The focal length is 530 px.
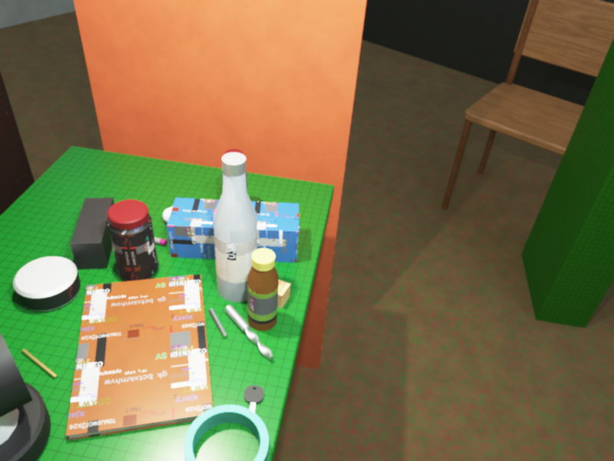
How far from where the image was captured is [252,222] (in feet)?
2.359

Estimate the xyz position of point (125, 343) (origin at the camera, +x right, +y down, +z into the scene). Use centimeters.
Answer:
(-24.2, 15.1, 71.2)

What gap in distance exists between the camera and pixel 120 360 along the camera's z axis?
2.267 ft

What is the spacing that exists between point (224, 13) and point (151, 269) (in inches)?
20.48

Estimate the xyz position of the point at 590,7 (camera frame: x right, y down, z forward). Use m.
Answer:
(1.049, -0.825, 1.976)

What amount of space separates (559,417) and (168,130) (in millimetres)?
1359

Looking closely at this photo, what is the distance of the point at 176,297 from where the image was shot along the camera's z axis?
78.2 cm

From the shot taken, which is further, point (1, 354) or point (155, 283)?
point (155, 283)

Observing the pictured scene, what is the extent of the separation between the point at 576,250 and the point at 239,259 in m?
1.299

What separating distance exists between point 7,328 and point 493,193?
85.30 inches

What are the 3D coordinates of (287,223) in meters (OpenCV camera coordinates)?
(-0.031, -0.010, 0.841)

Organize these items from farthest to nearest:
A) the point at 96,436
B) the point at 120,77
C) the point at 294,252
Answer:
the point at 120,77
the point at 294,252
the point at 96,436

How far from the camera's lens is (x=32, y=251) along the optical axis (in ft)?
2.796

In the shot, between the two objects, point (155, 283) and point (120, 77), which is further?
point (120, 77)

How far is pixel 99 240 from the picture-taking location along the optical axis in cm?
80.2

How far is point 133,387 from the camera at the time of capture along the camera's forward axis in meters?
0.662

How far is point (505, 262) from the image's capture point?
209.1 centimetres

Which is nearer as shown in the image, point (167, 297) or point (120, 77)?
point (167, 297)

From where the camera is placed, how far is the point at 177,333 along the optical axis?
0.731 meters

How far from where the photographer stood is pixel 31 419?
59.4 centimetres

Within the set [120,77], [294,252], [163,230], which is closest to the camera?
[294,252]

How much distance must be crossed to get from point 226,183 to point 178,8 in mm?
520

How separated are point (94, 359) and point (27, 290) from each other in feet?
0.487
